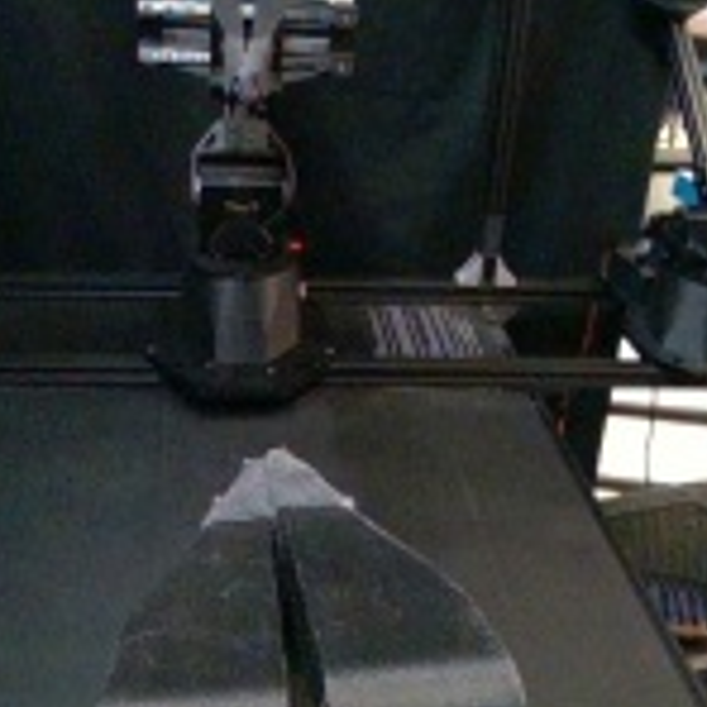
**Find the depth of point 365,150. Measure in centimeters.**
97 centimetres

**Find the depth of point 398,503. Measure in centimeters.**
70 centimetres

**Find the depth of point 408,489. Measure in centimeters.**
72 centimetres

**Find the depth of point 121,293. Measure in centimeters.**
95 centimetres

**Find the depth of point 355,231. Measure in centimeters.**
100 centimetres

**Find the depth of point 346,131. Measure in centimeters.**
95 centimetres

